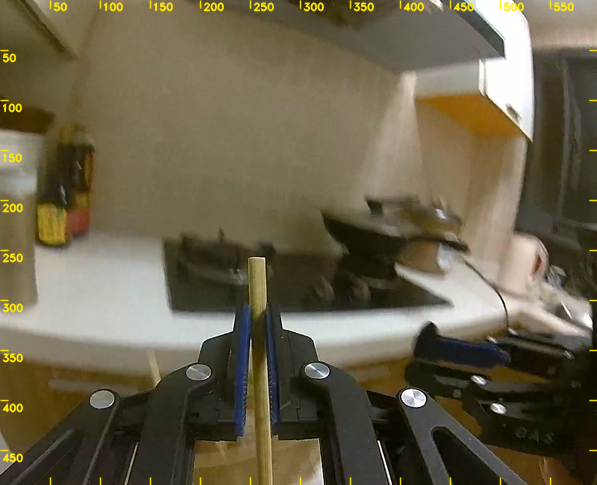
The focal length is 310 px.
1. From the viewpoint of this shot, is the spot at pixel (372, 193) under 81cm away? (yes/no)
No
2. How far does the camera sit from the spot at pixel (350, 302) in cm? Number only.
66.6
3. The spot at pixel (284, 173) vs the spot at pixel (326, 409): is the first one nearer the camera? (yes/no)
No
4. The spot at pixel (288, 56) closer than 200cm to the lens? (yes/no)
Yes
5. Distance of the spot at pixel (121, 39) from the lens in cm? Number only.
65.9
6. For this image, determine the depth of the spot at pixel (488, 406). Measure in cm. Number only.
11.0
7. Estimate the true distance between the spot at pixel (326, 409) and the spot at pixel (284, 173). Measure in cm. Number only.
97.2
